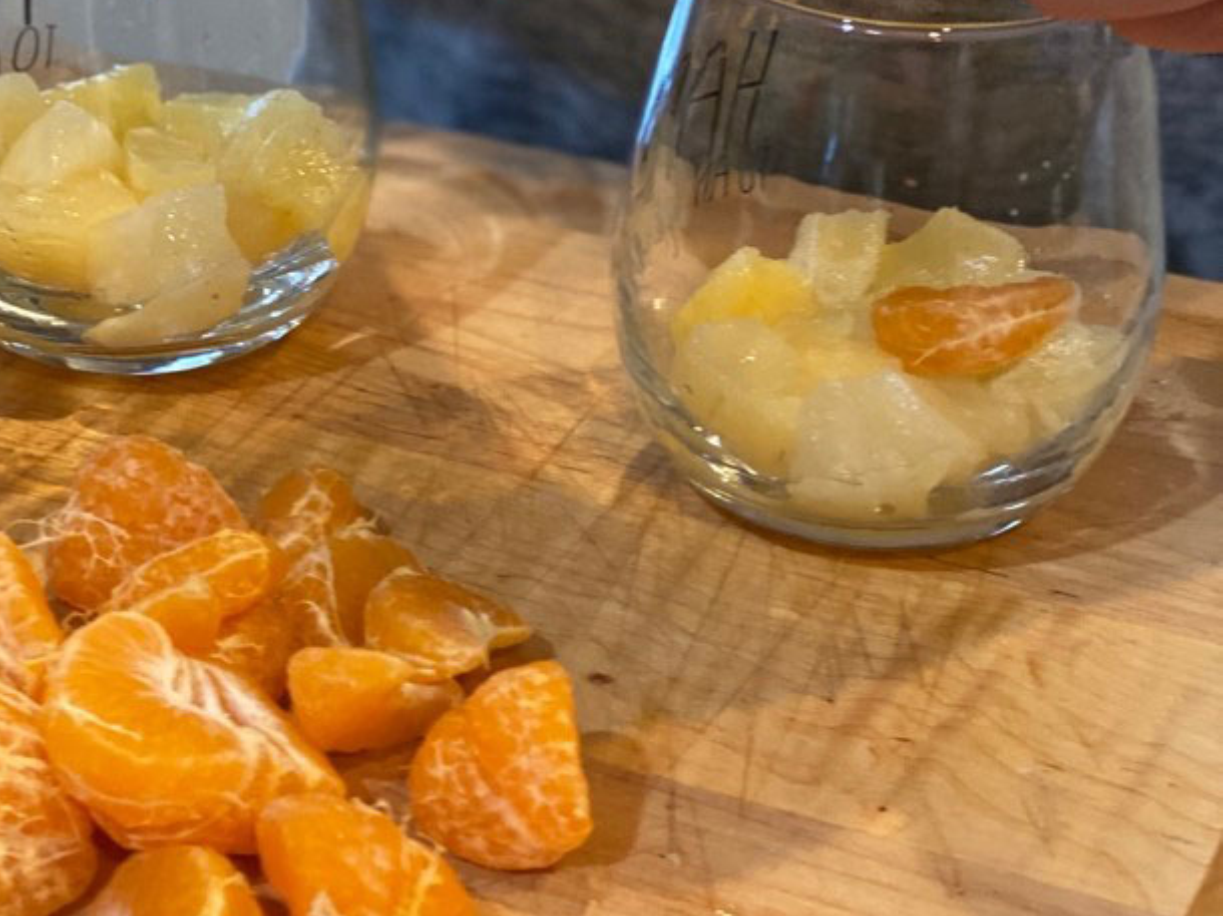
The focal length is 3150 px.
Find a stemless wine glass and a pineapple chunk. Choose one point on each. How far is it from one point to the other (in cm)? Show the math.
Stemless wine glass: at (123, 57), depth ≈ 61.5 cm
Pineapple chunk: at (875, 447), depth ≈ 54.4 cm
Difference across the image ≈ 15.7 cm
Depth difference = 61.5 - 54.4 = 7.1 cm
Distance = √(difference across the image² + depth difference²) = √(15.7² + 7.1²) = 17.2 cm
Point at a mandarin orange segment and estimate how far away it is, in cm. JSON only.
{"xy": [169, 738], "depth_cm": 48.6}
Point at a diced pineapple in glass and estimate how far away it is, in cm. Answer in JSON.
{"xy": [951, 255], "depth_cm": 56.1}
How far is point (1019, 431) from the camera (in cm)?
55.6
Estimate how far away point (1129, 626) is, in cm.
55.6
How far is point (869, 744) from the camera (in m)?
0.53
